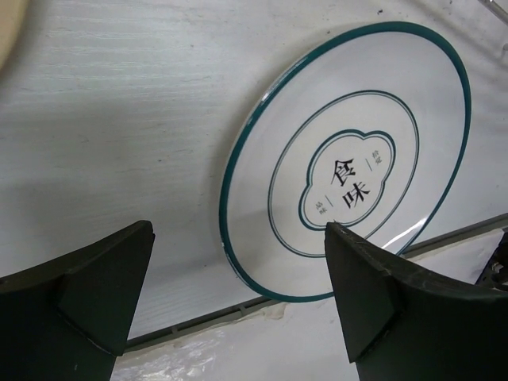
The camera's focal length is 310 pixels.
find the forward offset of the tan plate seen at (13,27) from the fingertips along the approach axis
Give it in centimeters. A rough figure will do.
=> 2 cm.
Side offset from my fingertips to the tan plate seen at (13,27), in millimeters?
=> My estimate is 67 mm left.
